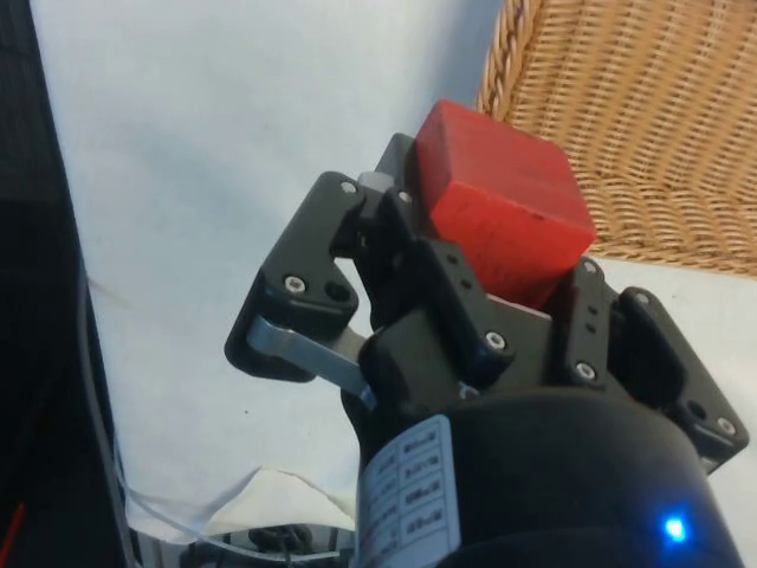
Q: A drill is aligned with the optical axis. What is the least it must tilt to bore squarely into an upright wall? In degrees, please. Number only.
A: 49
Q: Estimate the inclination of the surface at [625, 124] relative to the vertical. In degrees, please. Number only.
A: 88
